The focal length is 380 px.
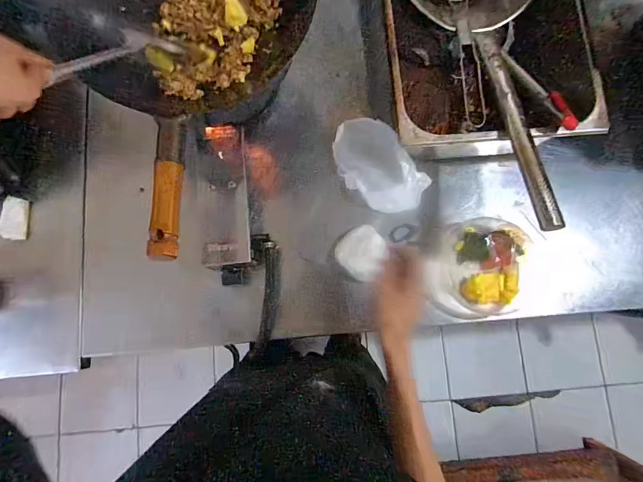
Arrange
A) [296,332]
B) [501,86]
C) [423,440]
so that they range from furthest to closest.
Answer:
1. [296,332]
2. [501,86]
3. [423,440]

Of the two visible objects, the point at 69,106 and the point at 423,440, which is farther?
the point at 69,106

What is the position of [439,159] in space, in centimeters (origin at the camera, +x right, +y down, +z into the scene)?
(22.3, -15.3, 70.2)

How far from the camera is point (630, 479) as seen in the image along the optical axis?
3.981 ft

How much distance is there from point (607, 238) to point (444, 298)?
1.031 ft

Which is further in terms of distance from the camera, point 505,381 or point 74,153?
point 505,381

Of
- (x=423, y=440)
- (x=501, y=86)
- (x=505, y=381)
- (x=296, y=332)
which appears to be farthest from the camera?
(x=505, y=381)

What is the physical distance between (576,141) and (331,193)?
0.548 m

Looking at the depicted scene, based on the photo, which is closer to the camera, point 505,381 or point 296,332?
point 296,332

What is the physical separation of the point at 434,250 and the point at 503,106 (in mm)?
261

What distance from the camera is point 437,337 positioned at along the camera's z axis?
4.858ft

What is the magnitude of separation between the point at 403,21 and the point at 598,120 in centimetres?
36.6

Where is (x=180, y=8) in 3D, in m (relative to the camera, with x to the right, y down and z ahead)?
(-0.232, -0.384, 0.634)

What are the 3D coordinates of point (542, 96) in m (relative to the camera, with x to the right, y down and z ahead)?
(0.349, -0.228, 0.585)

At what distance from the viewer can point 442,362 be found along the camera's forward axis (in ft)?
4.819

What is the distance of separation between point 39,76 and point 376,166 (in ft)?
1.603

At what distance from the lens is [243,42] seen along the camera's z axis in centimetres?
62.2

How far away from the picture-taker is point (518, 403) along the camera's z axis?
4.888 feet

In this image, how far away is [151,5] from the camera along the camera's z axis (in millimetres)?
632

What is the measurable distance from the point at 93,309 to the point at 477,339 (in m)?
1.350

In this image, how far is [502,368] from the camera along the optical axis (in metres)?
1.497

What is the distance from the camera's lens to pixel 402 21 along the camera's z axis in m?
0.681

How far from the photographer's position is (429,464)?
17.50 inches
